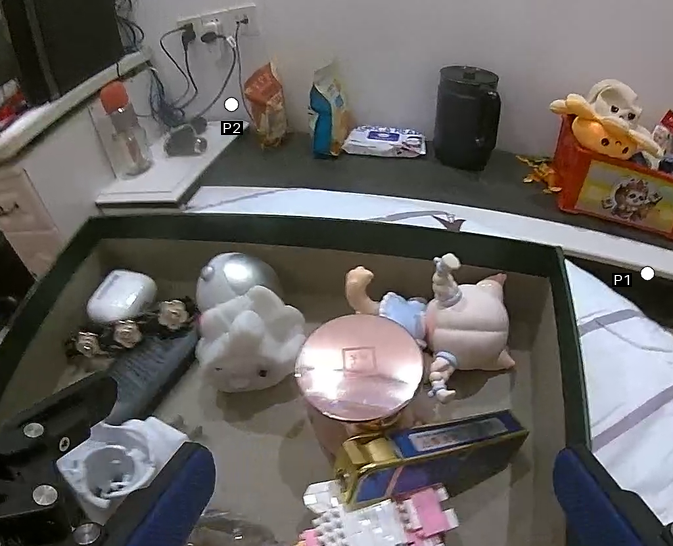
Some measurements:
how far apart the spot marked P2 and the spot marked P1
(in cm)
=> 113.1
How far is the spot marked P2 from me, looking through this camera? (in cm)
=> 107.8
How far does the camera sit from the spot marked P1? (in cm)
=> 65.2
